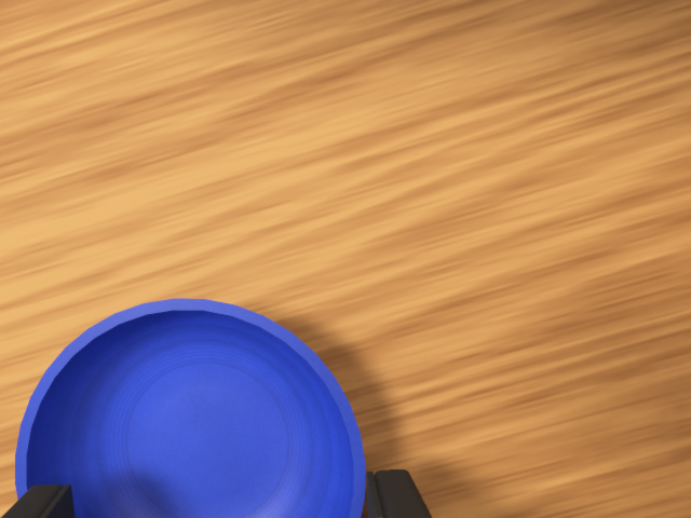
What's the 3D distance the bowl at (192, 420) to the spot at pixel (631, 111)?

16.0 cm

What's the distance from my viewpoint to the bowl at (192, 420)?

15.1 cm

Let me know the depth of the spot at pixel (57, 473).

13.7 cm

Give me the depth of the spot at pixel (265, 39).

15.3 cm

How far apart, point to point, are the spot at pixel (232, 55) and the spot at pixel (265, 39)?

1.1 cm

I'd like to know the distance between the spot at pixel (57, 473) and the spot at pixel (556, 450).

14.6 cm

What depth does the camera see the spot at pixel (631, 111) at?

15.7 cm

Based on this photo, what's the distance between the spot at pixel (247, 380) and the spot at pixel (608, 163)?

12.5 cm

